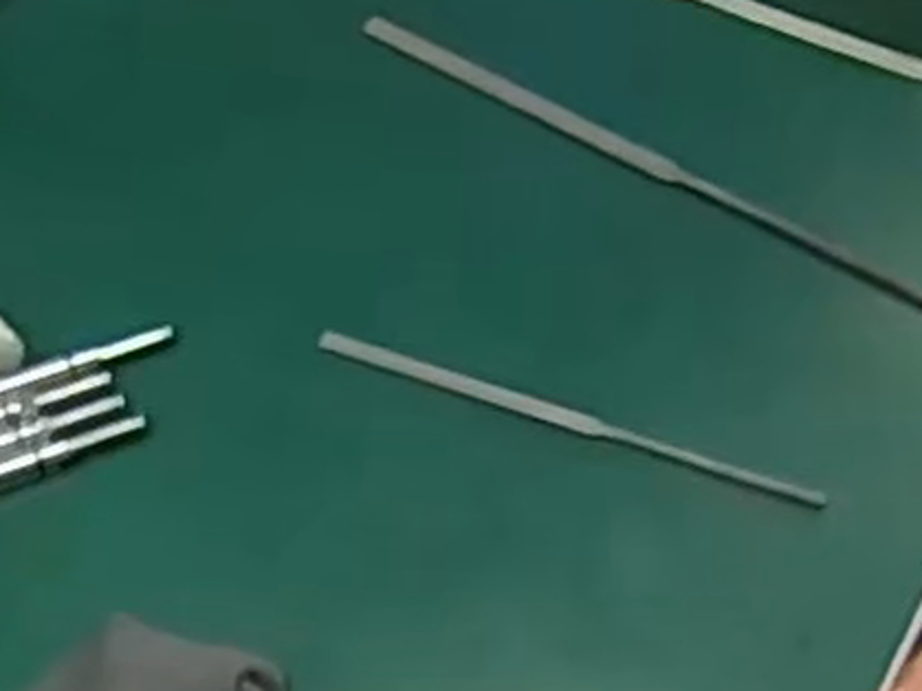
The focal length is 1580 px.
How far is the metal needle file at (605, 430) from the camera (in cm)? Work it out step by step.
Opposite edges: (318, 337), (828, 506)
Physical size ≈ 13.8 cm
Size in pixels = sqrt((828 - 318)^2 + (506 - 337)^2) = 537 px
Depth = focal length * physical size / size in pixels = 1580 * 13.8 / 537 = 40.6 cm
